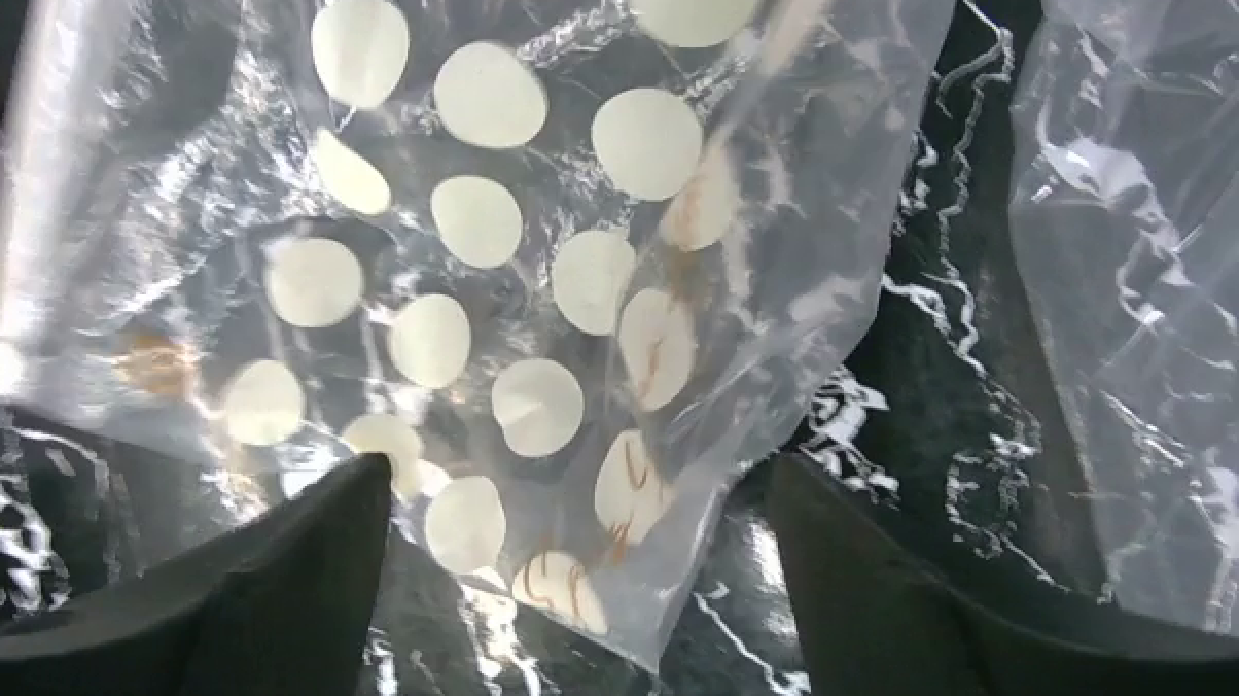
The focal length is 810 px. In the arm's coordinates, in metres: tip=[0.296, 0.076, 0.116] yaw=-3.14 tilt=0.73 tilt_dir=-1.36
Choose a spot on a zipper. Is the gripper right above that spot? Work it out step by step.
Zipper: pixel (46, 114)
Where the gripper would land: (645, 375)
Gap right in the picture ≈ -0.204 m
Gap up in the picture ≈ 0.086 m
Picture right, in the arm's axes = (cos(yaw), sin(yaw)) = (cos(-3.14), sin(-3.14)) = (-1.000, -0.002)
Picture up, in the arm's axes = (-sin(yaw), cos(yaw)) = (0.002, -1.000)
Move = gap right × picture right + gap up × picture up = -0.204 × (-1.000, -0.002) + 0.086 × (0.002, -1.000) = (0.204, -0.086) m
New position = tip + move = (0.296, 0.076) + (0.204, -0.086) = (0.500, -0.010) m
Length of the move = √(0.204² + (-0.086)²) = 0.221 m
Lined up (within 0.02 m)? 0.221 ≥ 0.02, so no
